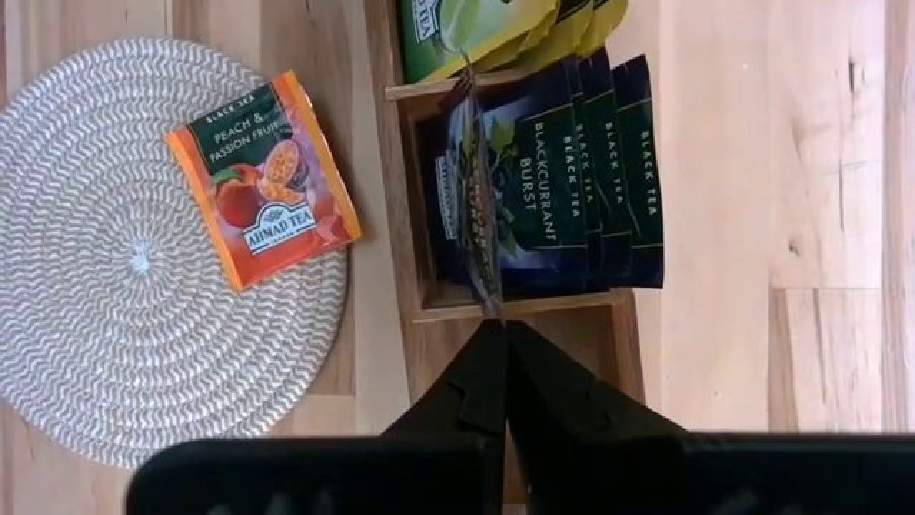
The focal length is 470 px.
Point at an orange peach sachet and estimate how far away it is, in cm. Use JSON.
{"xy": [252, 152], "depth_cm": 20.1}
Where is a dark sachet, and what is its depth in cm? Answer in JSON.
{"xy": [631, 73], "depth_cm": 13.2}
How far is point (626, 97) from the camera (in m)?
0.13
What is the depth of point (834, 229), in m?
0.19
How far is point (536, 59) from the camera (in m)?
0.14
